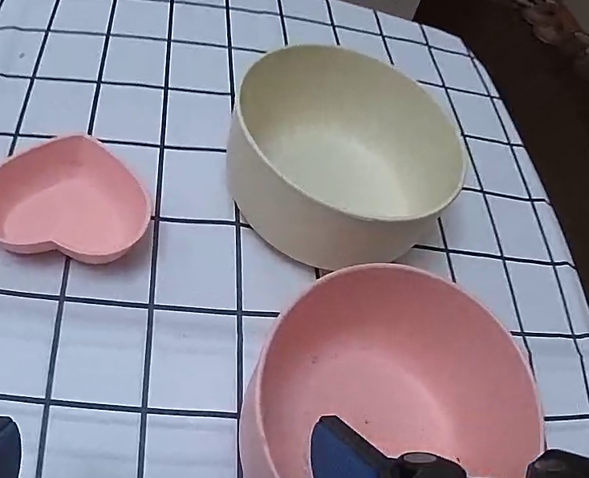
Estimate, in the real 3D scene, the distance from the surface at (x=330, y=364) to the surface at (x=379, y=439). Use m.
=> about 0.039 metres
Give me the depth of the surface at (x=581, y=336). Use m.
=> about 0.317 metres
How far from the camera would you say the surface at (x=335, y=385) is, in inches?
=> about 9.6 inches
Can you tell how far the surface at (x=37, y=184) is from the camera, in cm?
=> about 26.1 centimetres
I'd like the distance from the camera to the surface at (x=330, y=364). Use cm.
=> about 24.5 centimetres
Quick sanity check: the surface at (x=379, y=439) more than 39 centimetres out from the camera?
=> nope
